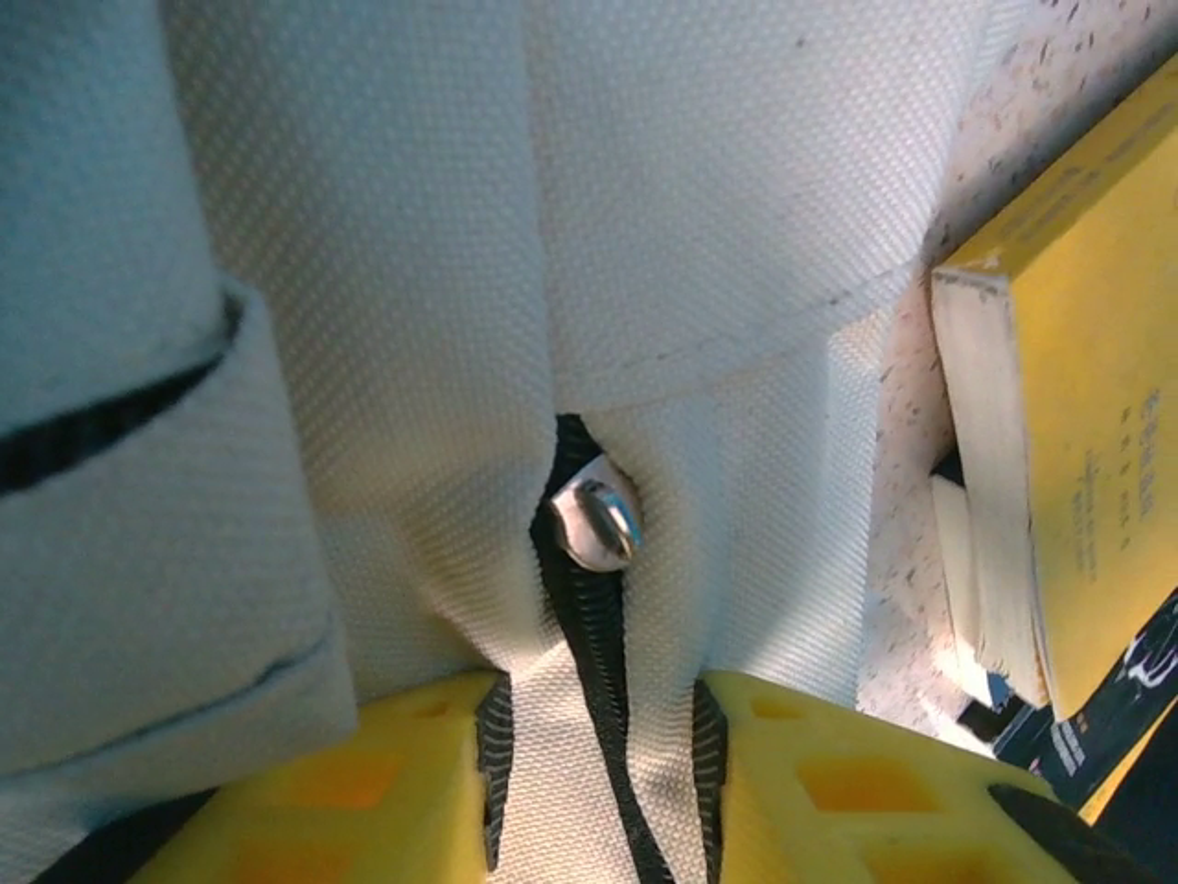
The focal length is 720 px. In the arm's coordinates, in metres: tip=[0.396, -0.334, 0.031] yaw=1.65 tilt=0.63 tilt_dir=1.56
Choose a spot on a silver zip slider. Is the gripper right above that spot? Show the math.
Silver zip slider: at (599, 518)
Going straight down, the gripper lands at: (597, 702)
Offset right in the picture ≈ 0.002 m
Offset up in the picture ≈ 0.028 m
Picture right, in the arm's axes = (cos(yaw), sin(yaw)) = (cos(1.65), sin(1.65)) = (-0.079, 0.997)
Picture up, in the arm's axes = (-sin(yaw), cos(yaw)) = (-0.997, -0.079)
Move = offset right · picture right + offset up · picture up = 0.002 · (-0.079, 0.997) + 0.028 · (-0.997, -0.079) = (-0.028, 0.000) m
Target = tip + move = (0.396, -0.334) + (-0.028, 0.000) = (0.368, -0.334) m
Length of the move = √((-0.028)² + 0.000²) = 0.028 m
Lined up (within 0.02 m)? 0.028 ≥ 0.02, so no
